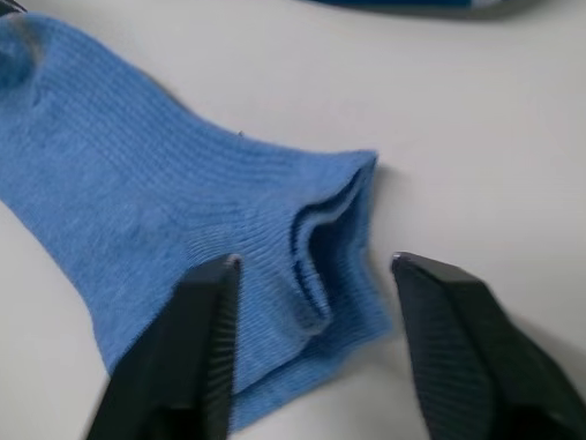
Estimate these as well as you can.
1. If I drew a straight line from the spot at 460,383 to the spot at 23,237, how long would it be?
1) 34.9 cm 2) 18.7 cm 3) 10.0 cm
2)
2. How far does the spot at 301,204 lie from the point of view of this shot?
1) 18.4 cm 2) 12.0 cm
2)
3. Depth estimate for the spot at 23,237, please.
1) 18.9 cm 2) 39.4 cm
1)
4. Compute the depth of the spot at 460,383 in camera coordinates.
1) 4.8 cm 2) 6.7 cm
2)
